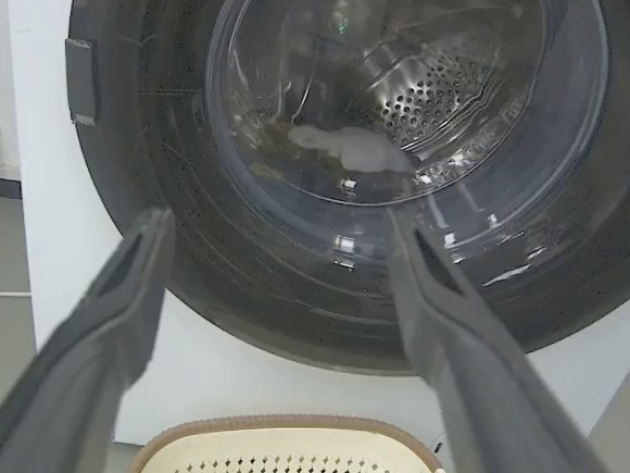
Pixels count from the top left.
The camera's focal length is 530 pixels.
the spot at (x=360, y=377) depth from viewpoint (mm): 570
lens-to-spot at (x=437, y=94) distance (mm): 451
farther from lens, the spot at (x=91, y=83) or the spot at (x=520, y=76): spot at (x=520, y=76)
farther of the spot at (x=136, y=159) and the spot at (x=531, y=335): spot at (x=531, y=335)
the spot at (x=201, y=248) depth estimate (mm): 443
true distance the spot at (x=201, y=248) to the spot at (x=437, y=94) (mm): 239
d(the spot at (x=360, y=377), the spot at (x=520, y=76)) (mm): 332
